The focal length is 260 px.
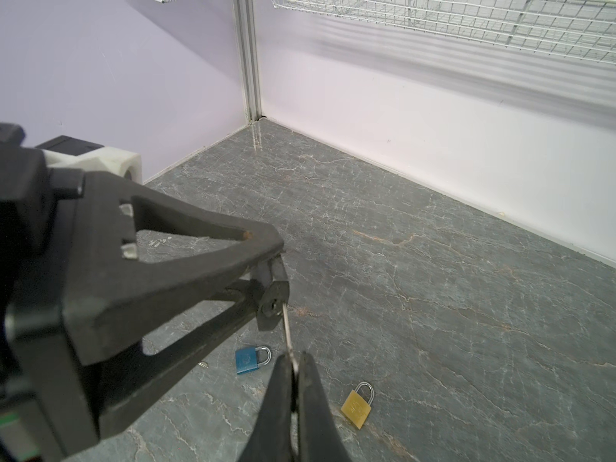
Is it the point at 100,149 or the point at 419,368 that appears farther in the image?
the point at 419,368

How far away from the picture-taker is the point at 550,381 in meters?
0.33

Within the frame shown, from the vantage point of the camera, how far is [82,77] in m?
0.41

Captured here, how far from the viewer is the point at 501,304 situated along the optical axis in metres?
0.39

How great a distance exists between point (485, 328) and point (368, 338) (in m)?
0.16

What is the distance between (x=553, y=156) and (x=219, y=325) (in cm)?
55.7

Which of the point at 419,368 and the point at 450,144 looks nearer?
the point at 419,368

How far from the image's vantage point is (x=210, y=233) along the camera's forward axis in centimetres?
11.3

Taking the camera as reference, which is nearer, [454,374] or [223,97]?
[454,374]

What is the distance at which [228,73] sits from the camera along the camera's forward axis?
0.63 meters

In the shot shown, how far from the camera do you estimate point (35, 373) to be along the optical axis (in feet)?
0.19

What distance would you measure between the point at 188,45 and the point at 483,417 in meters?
0.75

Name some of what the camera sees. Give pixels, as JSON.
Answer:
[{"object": "thin silver key", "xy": [287, 328]}]

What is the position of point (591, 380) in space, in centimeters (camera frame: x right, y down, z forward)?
(32.8, 16.3, 32.9)

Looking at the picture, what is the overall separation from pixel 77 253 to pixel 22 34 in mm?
509

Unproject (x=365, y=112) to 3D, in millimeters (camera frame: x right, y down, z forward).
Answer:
(125, -244, 572)

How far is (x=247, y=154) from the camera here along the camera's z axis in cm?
60.1

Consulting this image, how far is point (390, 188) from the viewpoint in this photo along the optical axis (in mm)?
539
